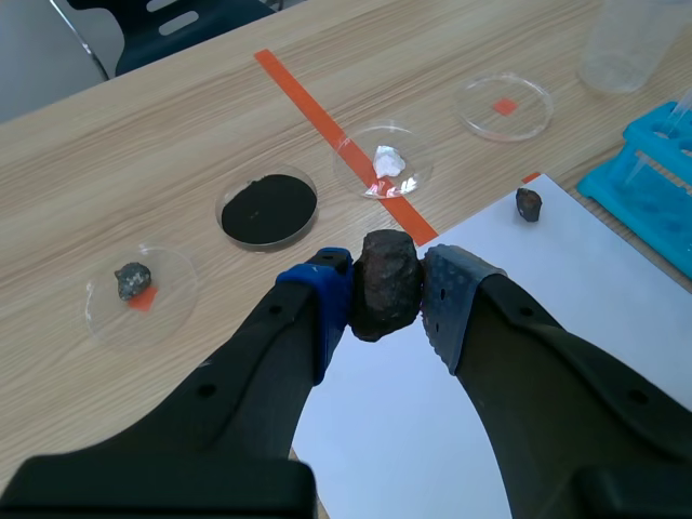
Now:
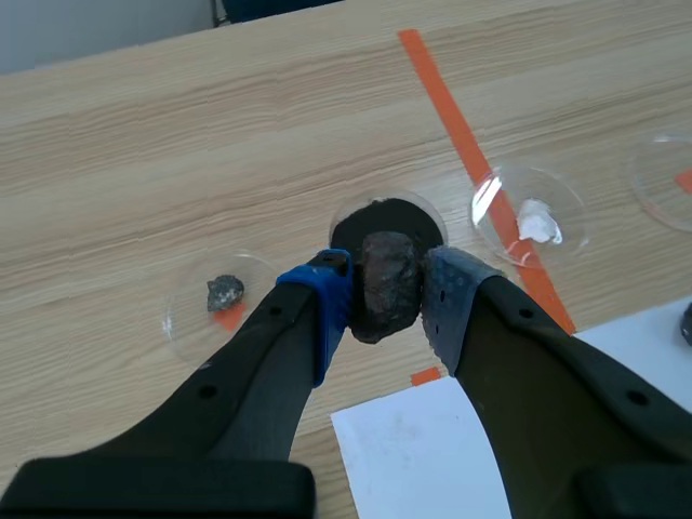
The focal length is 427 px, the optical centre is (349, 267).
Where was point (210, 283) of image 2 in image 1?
[117, 272]
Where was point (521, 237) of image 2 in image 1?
[378, 176]
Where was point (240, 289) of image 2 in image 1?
[146, 272]
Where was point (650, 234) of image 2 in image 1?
[482, 150]
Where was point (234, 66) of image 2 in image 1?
[117, 110]
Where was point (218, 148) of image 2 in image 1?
[113, 174]
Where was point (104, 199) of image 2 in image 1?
[15, 238]
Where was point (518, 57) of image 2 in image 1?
[354, 50]
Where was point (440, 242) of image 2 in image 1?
[313, 197]
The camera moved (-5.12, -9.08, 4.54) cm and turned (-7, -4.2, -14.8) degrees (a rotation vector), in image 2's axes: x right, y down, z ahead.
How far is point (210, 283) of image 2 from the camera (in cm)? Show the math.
In image 1: (117, 272)
Lens distortion: small
Without the rotation = (117, 272) rotated by (7, 4.2, 14.8) degrees = (166, 167)
Shift in y = 167 - 283 = -116 px
Pixels from centre = 167 - 267 = -100 px
Depth = (focal length × move down - pixels from centre × move ahead) / shift = (427 × (-9.08) - (-100) × 4.54) / (-116) = (-3877.16 - (-454)) / (-116) = -3423.16 / (-116) = 29.5 cm
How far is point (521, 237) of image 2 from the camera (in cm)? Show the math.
In image 1: (378, 176)
Lens distortion: small
Without the rotation = (378, 176) rotated by (7, 4.2, 14.8) degrees = (441, 134)
Shift in y = 134 - 237 = -103 px
Pixels from centre = 134 - 267 = -133 px
Depth = (focal length × move down - pixels from centre × move ahead) / shift = (427 × (-9.08) - (-133) × 4.54) / (-103) = (-3877.16 - (-603.82)) / (-103) = -3273.34 / (-103) = 31.8 cm
